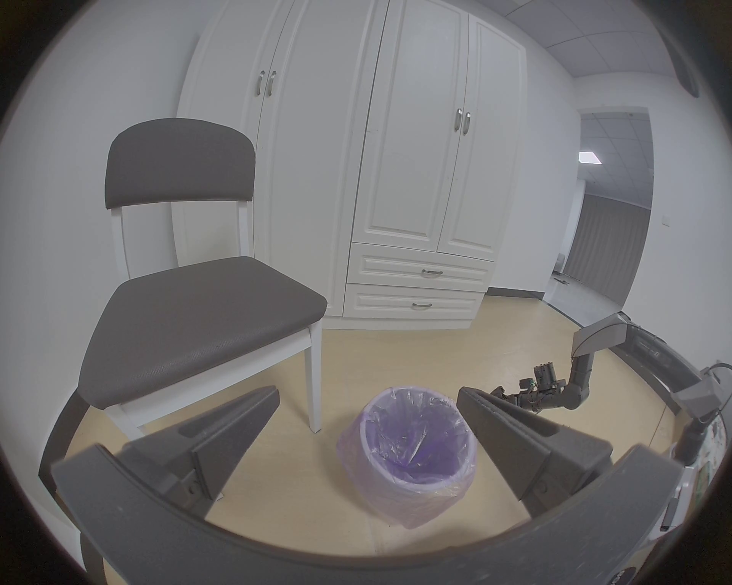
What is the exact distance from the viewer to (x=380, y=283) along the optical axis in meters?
0.905

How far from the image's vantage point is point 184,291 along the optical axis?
280 mm

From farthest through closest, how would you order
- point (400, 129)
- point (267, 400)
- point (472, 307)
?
point (472, 307) > point (400, 129) > point (267, 400)

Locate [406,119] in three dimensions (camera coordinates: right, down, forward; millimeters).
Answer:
(158, -680, 606)

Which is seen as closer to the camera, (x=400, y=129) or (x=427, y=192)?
(x=400, y=129)

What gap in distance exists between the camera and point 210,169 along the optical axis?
0.356 m

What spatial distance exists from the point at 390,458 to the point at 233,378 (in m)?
0.349

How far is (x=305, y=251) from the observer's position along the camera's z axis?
787 millimetres

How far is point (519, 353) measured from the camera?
96.0 cm

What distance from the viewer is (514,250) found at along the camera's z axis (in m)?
1.579

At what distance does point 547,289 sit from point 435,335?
206.8cm

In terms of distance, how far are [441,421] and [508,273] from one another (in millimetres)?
1870

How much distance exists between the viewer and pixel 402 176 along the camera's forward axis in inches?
28.03

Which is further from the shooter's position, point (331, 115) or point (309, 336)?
point (331, 115)

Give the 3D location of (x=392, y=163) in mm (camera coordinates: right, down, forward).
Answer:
(105, -505, 684)

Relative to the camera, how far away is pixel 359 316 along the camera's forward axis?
970mm

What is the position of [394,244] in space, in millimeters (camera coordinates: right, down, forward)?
(125, -211, 831)

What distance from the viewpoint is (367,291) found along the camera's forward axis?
2.997 ft

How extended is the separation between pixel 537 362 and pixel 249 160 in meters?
1.609

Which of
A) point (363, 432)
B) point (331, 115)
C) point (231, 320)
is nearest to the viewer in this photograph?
point (231, 320)

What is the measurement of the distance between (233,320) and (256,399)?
21.3 centimetres

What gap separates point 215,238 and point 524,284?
2.615 m

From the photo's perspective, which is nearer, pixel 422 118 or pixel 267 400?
pixel 267 400
